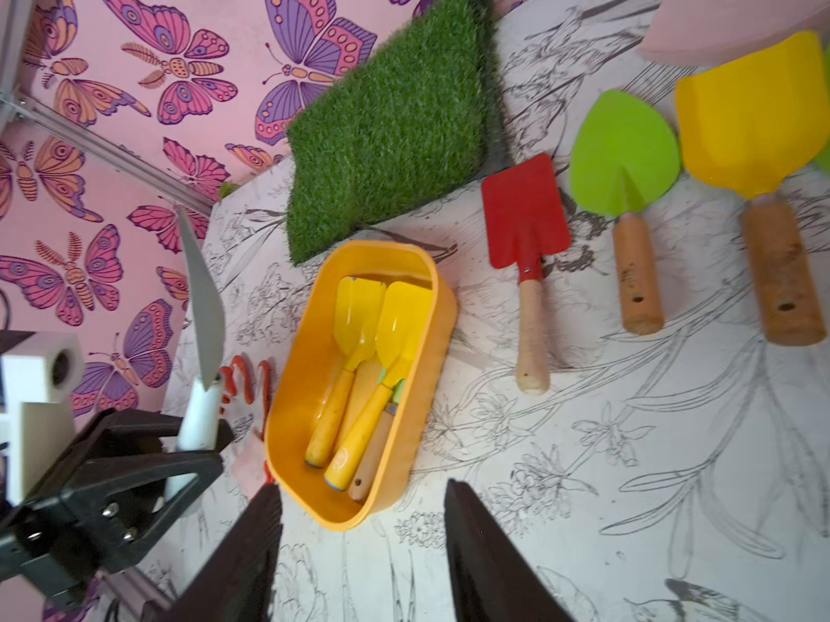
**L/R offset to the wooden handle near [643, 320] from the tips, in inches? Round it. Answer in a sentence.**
Seen from the wrist camera, the wooden handle near [643, 320] is offset from the fingertips by 7 inches to the right.

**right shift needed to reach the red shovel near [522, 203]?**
Yes.

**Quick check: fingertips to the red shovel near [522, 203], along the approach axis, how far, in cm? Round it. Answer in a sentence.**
In the pointing direction, the distance still to close between the jaws and the red shovel near [522, 203] is 26 centimetres.

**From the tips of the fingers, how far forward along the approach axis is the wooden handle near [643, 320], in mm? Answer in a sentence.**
The axial distance from the jaws to the wooden handle near [643, 320] is 131 millimetres.

